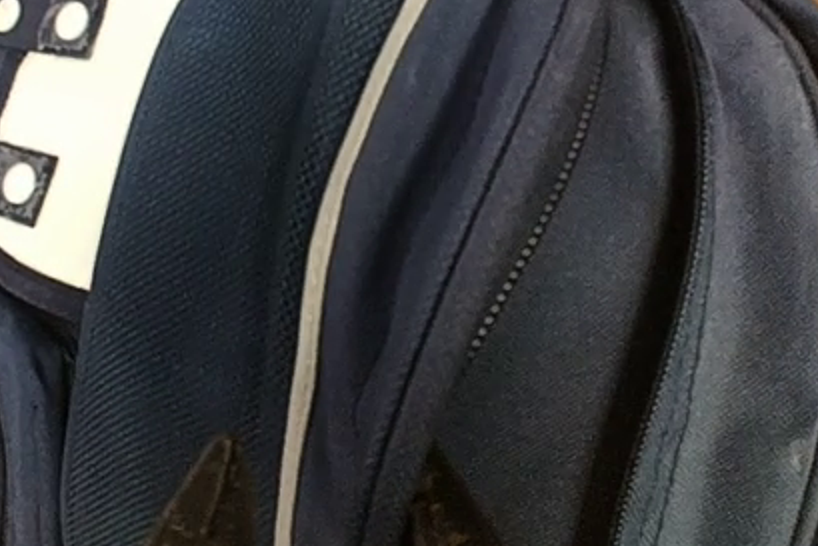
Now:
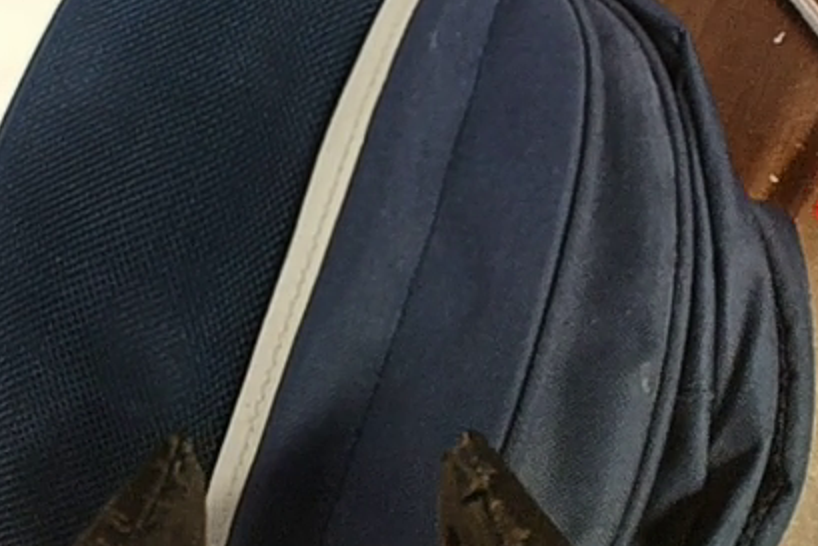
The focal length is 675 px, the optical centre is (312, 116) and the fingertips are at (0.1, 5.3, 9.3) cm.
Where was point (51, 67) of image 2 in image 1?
[138, 162]
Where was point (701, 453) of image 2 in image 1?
out of view
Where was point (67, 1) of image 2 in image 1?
[146, 85]
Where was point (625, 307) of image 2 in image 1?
[776, 377]
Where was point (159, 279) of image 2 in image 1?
[267, 383]
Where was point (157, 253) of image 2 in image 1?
[261, 355]
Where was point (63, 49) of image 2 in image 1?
[147, 141]
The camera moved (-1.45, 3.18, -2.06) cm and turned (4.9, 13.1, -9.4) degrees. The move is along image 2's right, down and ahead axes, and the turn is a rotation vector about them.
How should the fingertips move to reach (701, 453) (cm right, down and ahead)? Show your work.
Same point in image 1: out of view, so can't triangulate
Estimated depth ≈ 12.8 cm
Right of the camera ≈ 9.2 cm
Down from the camera ≈ 8.0 cm
From the fingertips = (right, down, depth) - fingertips = (9.2, 8.0, 12.8) - (0.1, 5.3, 9.3) = (9.1, 2.7, 3.5) cm
Between the fingers? no
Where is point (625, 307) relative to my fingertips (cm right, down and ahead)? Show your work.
Same point in image 1: (776, 377)
Lens distortion: too large to triangulate
Estimated depth ≈ 14.2 cm
Right of the camera ≈ 7.3 cm
Down from the camera ≈ 4.5 cm
From the fingertips = (right, down, depth) - fingertips = (7.3, 4.5, 14.2) - (0.1, 5.3, 9.3) = (7.2, -0.8, 4.9) cm
Between the fingers? no
